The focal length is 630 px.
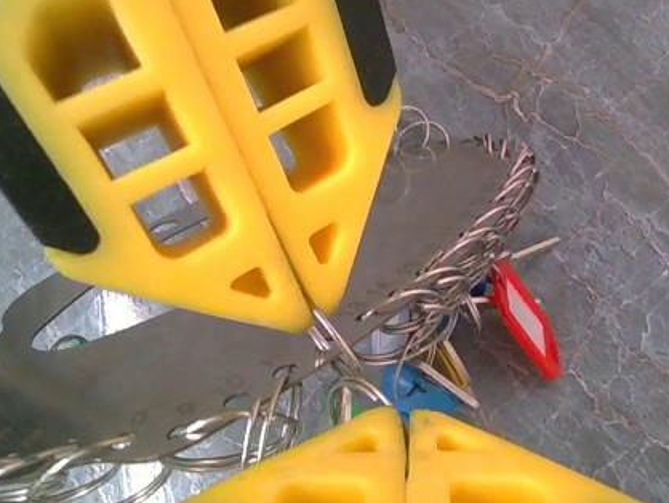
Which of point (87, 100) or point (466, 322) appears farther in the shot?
point (466, 322)

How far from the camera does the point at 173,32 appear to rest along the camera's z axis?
0.073 meters

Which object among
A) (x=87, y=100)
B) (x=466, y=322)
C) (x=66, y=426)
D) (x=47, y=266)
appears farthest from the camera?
(x=47, y=266)

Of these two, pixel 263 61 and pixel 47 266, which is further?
pixel 47 266

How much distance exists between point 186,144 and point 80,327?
0.169 meters

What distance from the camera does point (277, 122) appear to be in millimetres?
83

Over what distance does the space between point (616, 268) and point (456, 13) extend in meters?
0.125

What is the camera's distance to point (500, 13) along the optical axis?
251 mm

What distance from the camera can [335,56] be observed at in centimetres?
8.3

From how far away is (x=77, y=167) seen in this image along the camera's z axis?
0.243ft

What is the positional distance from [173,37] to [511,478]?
0.063m

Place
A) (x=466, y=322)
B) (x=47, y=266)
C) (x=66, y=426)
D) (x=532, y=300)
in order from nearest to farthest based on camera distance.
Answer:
1. (x=66, y=426)
2. (x=532, y=300)
3. (x=466, y=322)
4. (x=47, y=266)

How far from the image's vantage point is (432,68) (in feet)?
0.809

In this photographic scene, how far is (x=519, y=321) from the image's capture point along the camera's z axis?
18.5 centimetres

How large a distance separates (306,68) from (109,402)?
8.7 centimetres

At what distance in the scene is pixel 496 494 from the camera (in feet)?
0.235

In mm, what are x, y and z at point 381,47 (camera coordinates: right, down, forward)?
(7, -29, 86)

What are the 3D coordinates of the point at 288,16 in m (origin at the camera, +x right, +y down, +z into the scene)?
(-0.006, -0.030, 0.078)

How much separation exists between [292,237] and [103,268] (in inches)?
0.97

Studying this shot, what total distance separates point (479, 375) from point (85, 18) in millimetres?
165

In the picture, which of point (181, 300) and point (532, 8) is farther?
point (532, 8)

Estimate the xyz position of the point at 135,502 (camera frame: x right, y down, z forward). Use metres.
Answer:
(-0.059, 0.074, 0.200)

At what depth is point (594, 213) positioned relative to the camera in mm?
215
